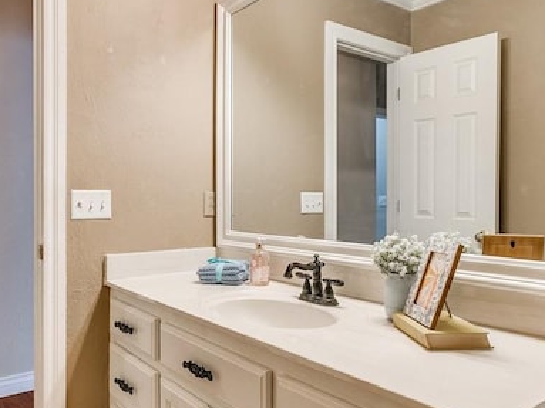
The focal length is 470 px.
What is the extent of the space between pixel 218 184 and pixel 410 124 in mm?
962

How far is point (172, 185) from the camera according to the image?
206 centimetres

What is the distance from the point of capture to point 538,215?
125cm

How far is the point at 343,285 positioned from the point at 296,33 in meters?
1.04

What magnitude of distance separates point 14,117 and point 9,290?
990 millimetres

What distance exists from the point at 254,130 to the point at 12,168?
57.8 inches

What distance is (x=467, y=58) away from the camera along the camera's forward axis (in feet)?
4.54

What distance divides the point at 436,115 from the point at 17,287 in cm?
235

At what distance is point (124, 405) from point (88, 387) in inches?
9.6

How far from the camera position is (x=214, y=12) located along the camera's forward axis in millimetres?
2201

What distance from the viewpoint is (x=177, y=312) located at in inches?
54.5

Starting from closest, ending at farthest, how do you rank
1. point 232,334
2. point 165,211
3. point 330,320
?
1. point 232,334
2. point 330,320
3. point 165,211

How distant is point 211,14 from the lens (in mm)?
2192

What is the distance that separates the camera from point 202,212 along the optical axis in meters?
2.17

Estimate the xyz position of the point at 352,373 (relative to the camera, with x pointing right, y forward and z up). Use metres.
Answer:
(0.15, 0.91, -0.32)

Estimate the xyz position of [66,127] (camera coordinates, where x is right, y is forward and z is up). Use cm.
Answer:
(-79, 173, 29)

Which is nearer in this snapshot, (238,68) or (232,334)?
(232,334)

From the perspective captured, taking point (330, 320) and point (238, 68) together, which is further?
point (238, 68)

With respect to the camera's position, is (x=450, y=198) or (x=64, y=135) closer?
(x=450, y=198)

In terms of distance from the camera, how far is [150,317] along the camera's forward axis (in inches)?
60.4

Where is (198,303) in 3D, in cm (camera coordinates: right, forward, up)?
(-24, 146, -31)

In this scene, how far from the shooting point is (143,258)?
1935 millimetres

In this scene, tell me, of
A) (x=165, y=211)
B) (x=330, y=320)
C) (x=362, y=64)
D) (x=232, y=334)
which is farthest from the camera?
(x=165, y=211)
